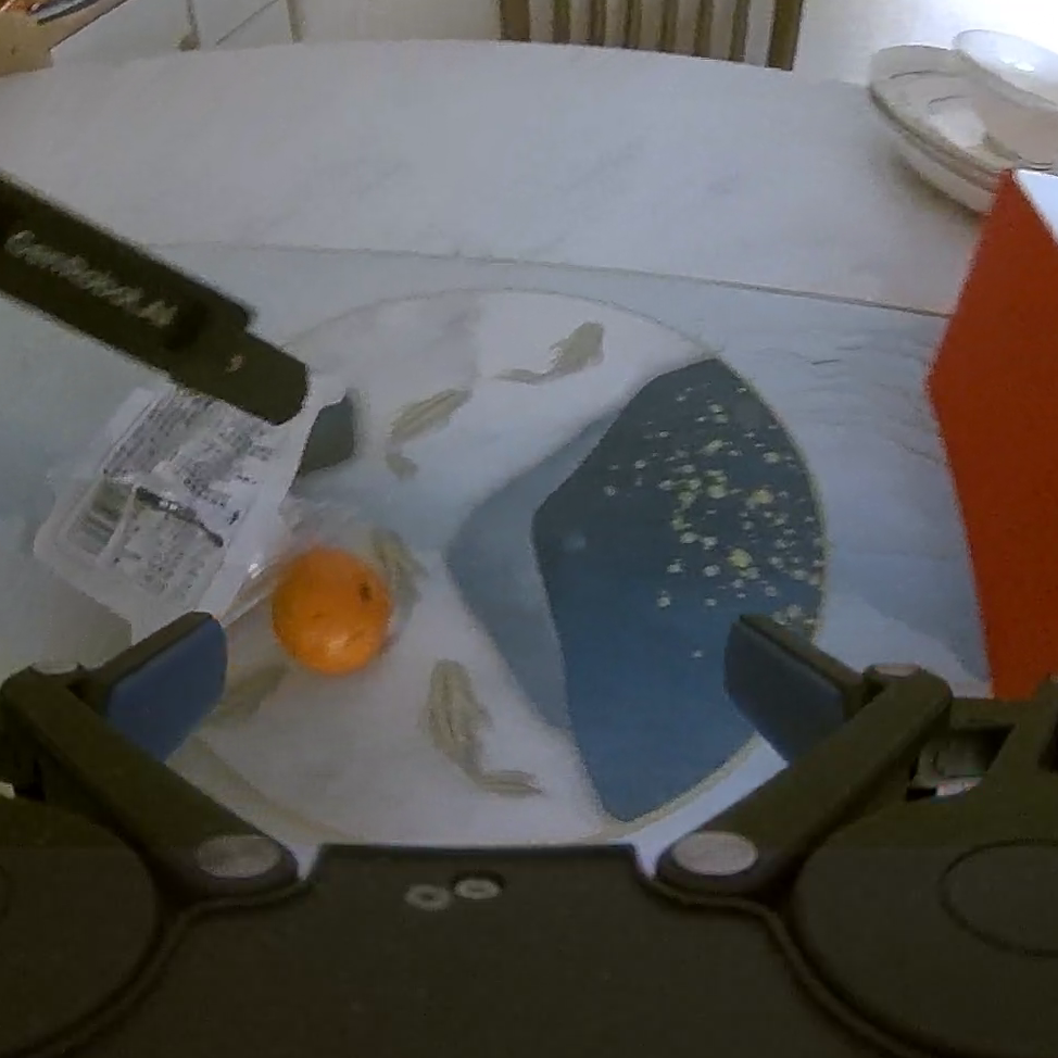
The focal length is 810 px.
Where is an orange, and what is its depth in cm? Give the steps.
Pixel: (330, 601)
Edge pixels: (316, 670), (346, 551)
Size in pixels = √((346 − 316)² + (670 − 551)²) = 123 px
True size ≈ 3.6 cm
Depth = focal length × true size ÷ size in pixels = 810 × 3.6 ÷ 123 = 23.7 cm
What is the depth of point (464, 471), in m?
0.294
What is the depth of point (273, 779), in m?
0.216
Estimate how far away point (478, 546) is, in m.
0.270
